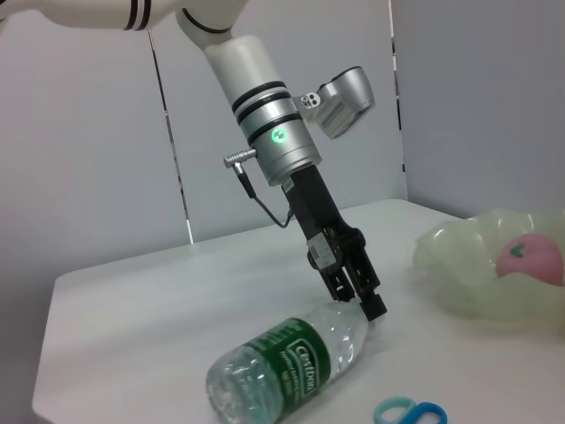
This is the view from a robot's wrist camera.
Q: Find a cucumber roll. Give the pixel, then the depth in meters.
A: I can't spot any cucumber roll.
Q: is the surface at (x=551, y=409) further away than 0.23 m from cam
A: yes
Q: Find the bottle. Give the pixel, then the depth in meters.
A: (x=292, y=360), 0.404 m
